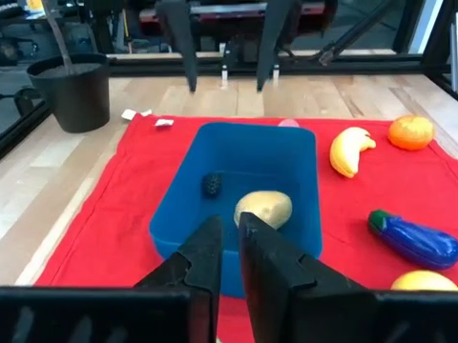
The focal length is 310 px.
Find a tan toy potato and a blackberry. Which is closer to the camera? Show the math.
Tan toy potato: at (267, 204), depth ≈ 28.6 cm
Blackberry: at (212, 179), depth ≈ 34.7 cm
Comparison: 28.6 < 34.7
Closer: tan toy potato
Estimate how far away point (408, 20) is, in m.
2.22
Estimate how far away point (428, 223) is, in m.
0.30
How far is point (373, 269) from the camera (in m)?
0.26
